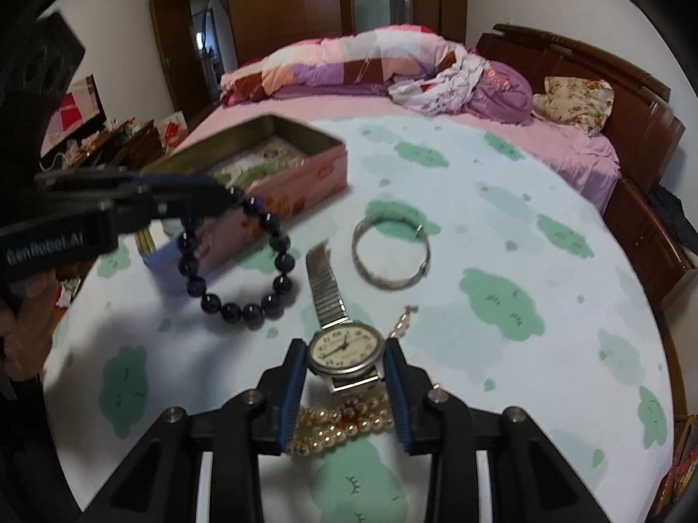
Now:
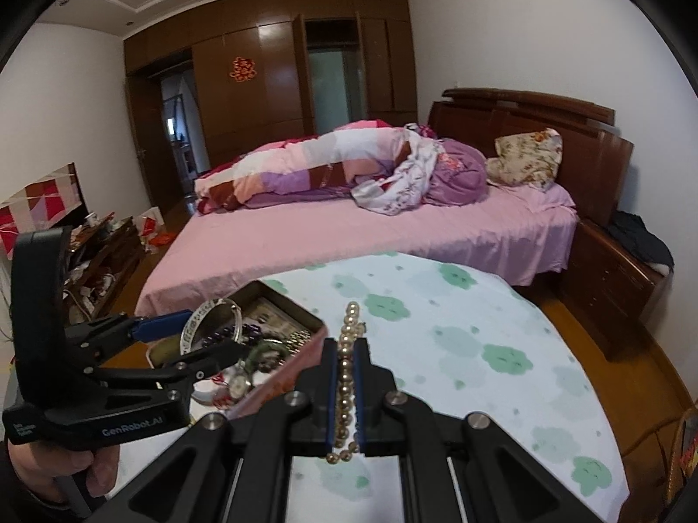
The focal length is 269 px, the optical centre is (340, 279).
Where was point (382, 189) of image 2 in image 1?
[422, 89]
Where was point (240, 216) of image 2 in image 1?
[266, 105]
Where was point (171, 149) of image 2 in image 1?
[199, 61]
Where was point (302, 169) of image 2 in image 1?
[337, 62]
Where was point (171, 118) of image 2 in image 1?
[199, 33]
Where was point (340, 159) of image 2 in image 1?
[379, 55]
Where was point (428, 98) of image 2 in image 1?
[477, 32]
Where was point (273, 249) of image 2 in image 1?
hidden
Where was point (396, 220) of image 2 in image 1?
[433, 119]
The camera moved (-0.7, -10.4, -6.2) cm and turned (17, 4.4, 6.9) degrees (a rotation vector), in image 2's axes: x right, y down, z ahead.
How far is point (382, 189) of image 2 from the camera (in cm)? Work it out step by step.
In image 1: (422, 89)
Lens distortion: too large to triangulate
Depth ≈ 100.8 cm
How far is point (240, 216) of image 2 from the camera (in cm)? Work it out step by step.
In image 1: (266, 105)
Lens distortion: too large to triangulate
Depth ≈ 113.1 cm
